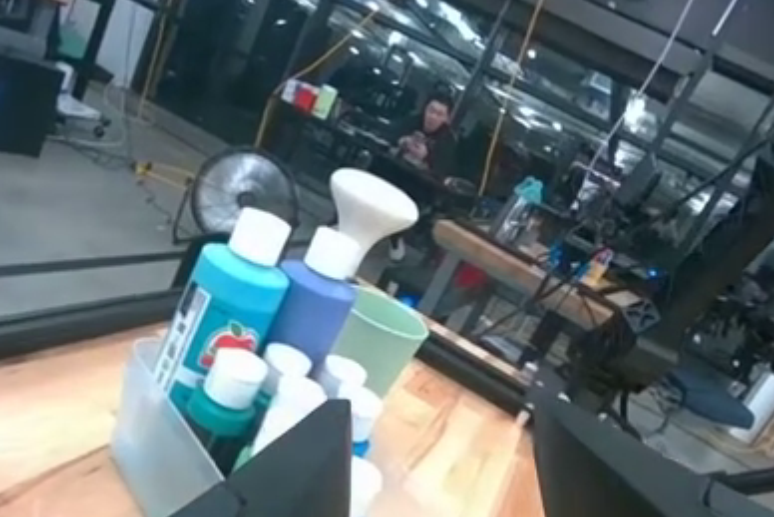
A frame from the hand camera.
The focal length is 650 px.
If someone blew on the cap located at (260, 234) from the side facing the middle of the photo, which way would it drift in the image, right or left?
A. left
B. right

A

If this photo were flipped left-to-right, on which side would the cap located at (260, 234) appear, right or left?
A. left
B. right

B

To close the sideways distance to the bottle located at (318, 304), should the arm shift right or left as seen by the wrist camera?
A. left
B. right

A

